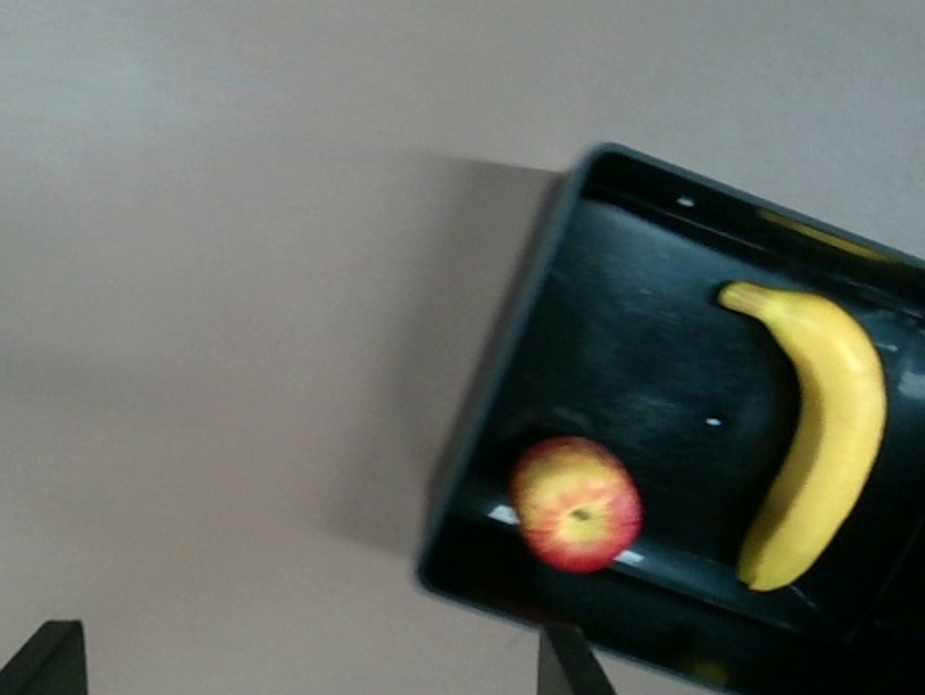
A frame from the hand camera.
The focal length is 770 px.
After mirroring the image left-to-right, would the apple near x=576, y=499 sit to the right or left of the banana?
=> right
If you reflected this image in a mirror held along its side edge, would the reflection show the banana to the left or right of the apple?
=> left
